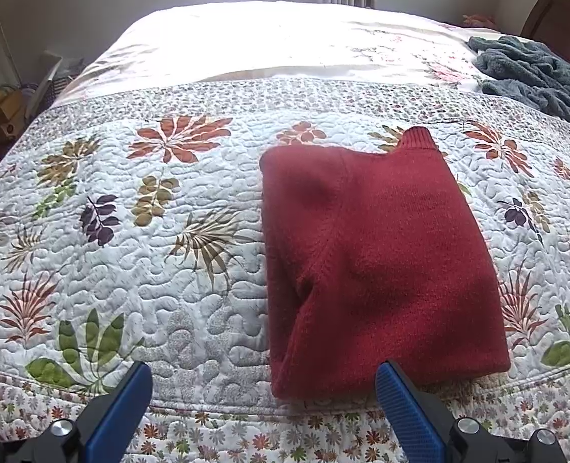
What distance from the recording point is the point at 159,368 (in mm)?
248

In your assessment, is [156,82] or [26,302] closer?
[26,302]

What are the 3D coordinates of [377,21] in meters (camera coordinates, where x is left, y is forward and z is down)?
(-0.379, 1.009, -0.860)

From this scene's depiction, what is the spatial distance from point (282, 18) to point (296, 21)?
2.32 inches

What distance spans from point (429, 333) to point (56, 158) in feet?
2.067

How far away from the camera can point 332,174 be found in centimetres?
31.5

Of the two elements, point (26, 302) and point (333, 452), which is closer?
point (333, 452)

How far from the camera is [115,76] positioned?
0.718m

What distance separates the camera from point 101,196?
1.198 ft

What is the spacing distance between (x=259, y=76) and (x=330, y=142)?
0.309 meters

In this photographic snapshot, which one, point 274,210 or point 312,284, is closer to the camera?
point 312,284

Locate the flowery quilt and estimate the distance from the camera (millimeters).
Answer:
(103, 247), 314 millimeters

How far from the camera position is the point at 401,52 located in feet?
2.617

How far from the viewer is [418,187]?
330 mm

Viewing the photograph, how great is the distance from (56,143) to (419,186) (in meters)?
0.641

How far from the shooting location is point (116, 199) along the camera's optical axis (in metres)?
0.367

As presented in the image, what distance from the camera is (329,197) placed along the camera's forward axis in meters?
0.297

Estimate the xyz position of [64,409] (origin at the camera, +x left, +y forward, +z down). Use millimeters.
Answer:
(210, 204, 162)
